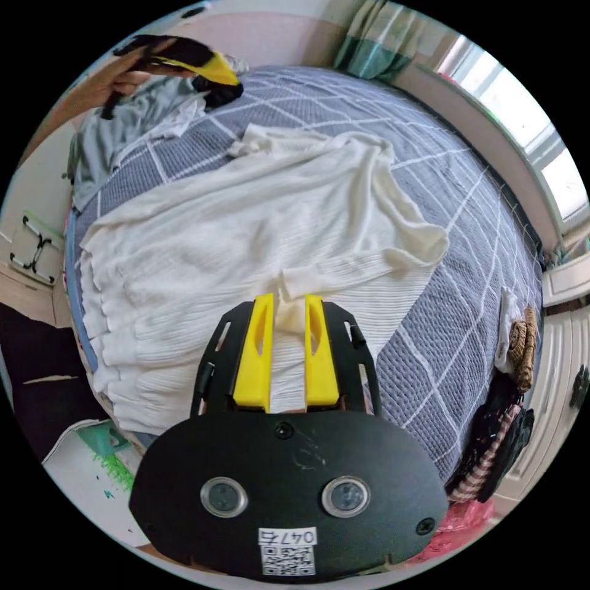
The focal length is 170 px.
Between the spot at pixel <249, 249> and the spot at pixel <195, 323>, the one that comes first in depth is the spot at pixel <195, 323>.
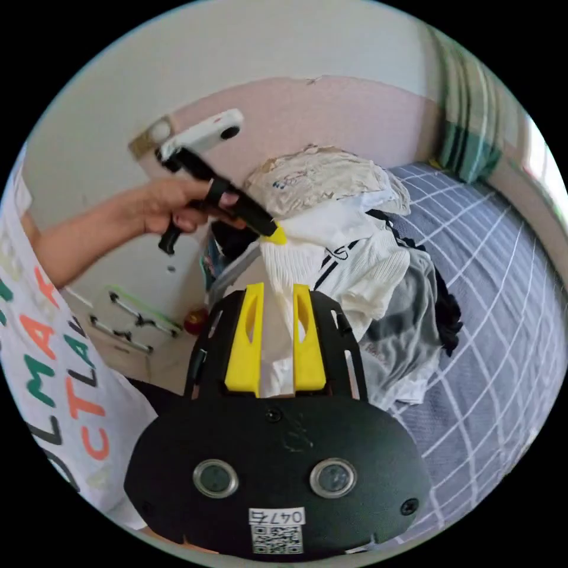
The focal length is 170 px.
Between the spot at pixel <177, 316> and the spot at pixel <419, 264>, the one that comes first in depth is the spot at pixel <419, 264>.
